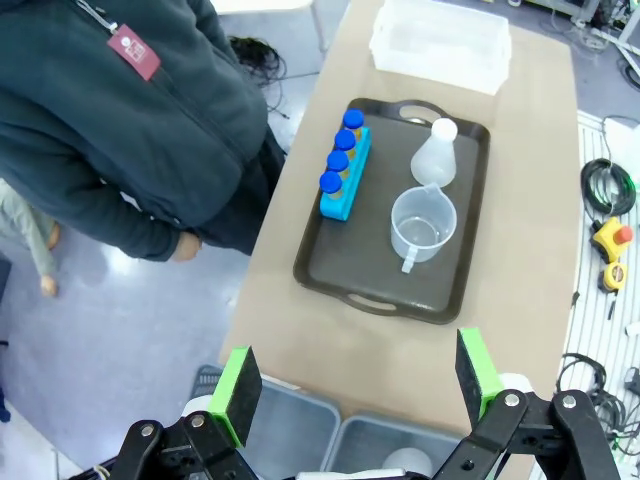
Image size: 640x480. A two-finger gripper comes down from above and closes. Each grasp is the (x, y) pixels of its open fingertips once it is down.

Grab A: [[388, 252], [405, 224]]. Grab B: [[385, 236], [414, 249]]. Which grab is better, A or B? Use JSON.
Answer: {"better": "A", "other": "finger_hits_object"}

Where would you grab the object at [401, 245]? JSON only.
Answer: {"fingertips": [[385, 231], [422, 261]]}

